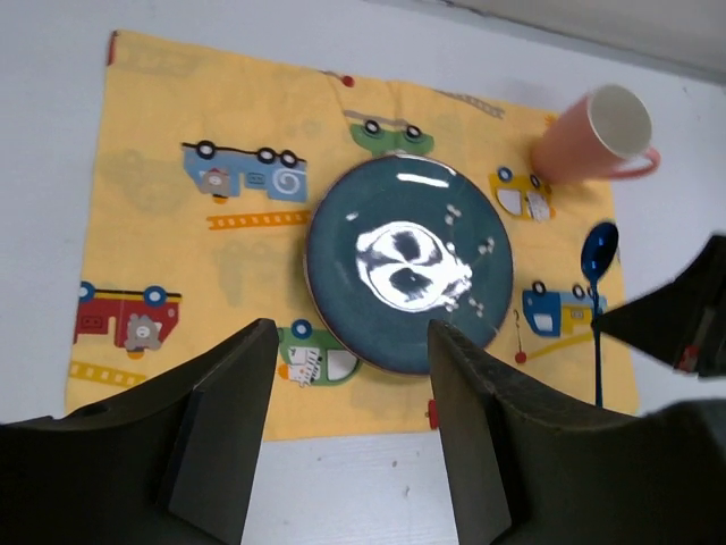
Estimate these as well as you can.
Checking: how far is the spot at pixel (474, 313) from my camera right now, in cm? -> About 44 cm.
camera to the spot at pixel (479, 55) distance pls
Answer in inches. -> Looks like 21 in.
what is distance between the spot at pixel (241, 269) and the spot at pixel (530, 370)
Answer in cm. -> They're about 31 cm apart.
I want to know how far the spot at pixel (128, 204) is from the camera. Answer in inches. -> Roughly 15 in.
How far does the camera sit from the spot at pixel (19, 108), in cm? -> 37 cm.
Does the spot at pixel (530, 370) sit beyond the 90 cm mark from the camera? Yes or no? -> no
